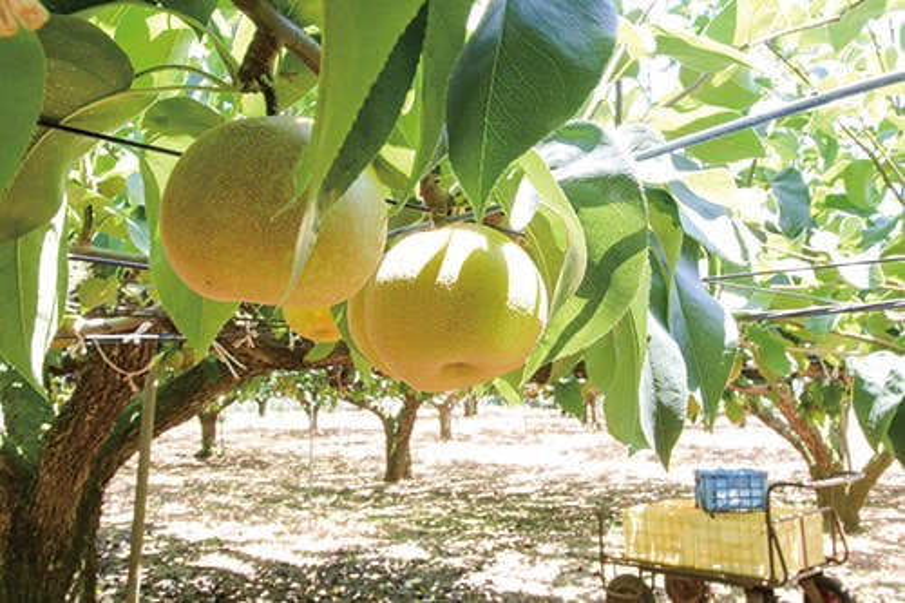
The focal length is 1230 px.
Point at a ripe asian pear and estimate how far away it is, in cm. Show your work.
Location: (265, 220)
Opposite edges: (167, 183), (379, 261)
Apparent size = √((379 - 167)² + (261 - 183)²) = 226 px
Real size ≈ 10.6 cm
Distance = focal length × real size / apparent size = 1230 × 10.6 / 226 = 57.7 cm
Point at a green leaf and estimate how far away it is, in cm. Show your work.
Location: (603, 238)
Opposite edges: (587, 346), (601, 131)
Apparent size = √((601 - 587)² + (346 - 131)²) = 215 px
Real size ≈ 10.4 cm
Distance = focal length × real size / apparent size = 1230 × 10.4 / 215 = 59.5 cm
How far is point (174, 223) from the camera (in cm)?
58.1
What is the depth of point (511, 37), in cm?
56.6
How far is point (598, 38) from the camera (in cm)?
56.8
